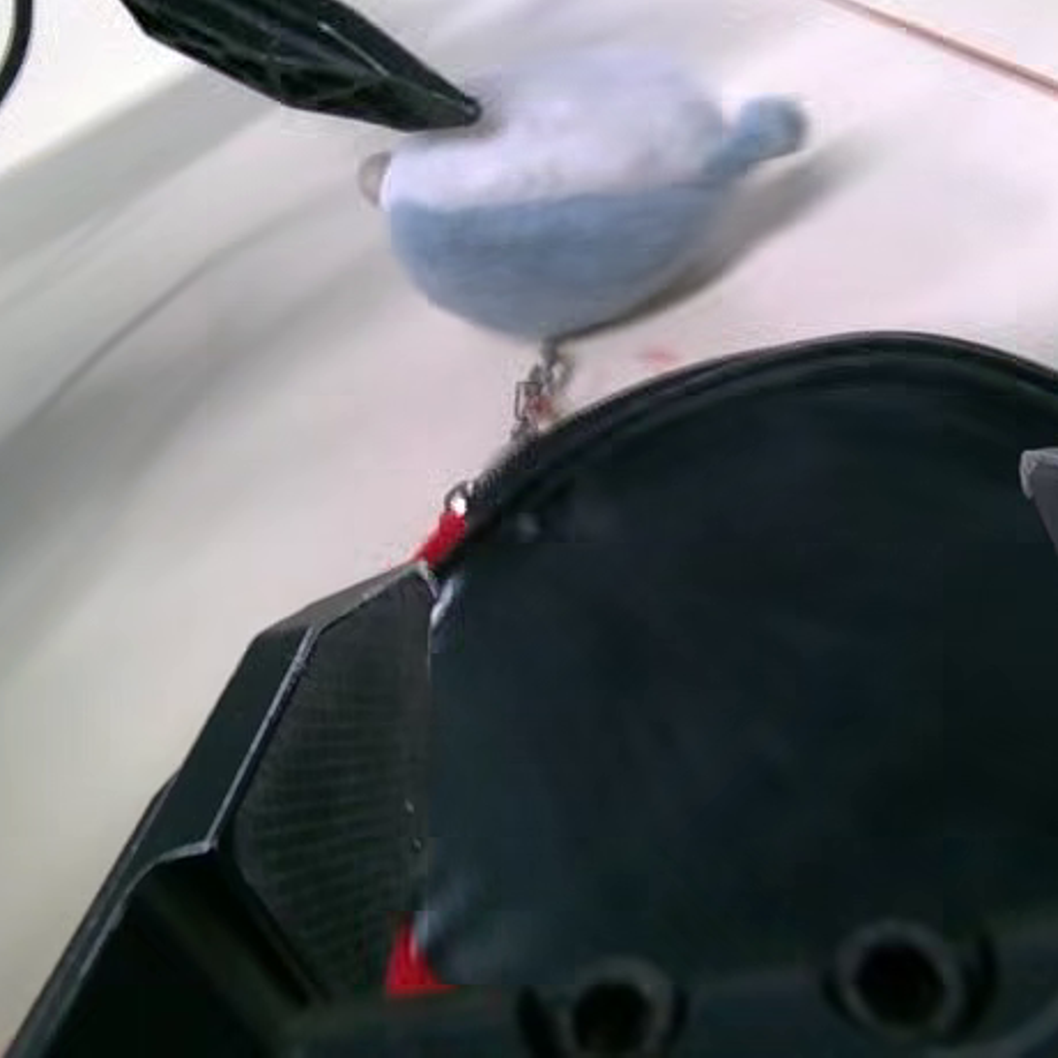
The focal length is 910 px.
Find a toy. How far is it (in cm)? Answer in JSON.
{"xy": [543, 219], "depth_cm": 21.5}
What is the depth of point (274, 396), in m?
0.239
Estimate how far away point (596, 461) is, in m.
0.194
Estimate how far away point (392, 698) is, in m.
0.086
